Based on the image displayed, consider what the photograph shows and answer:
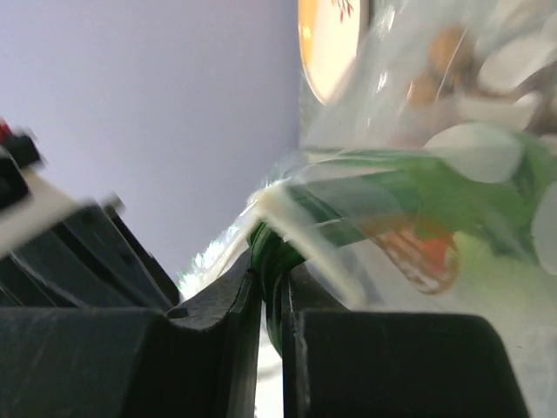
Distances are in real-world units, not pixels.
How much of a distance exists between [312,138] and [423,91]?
319mm

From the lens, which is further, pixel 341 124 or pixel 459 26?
pixel 341 124

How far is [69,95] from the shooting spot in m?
0.56

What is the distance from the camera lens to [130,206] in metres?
0.71

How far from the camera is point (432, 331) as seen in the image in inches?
1.29

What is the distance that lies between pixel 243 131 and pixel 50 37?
338mm

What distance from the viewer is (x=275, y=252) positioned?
114 millimetres

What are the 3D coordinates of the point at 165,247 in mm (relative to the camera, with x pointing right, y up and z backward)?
(-280, -95, -799)

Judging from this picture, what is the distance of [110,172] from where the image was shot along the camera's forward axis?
66.0cm

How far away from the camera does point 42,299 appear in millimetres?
182

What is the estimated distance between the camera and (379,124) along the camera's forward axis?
37.2 centimetres

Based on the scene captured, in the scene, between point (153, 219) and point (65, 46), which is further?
point (153, 219)

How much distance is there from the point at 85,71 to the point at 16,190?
0.45m

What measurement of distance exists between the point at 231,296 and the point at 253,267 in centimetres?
2.5

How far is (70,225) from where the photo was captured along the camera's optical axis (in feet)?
0.63

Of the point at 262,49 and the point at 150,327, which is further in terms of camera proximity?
the point at 262,49

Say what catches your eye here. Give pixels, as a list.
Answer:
- green leaves (392, 186)

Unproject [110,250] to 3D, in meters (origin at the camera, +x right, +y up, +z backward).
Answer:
(-0.101, -0.025, -0.195)
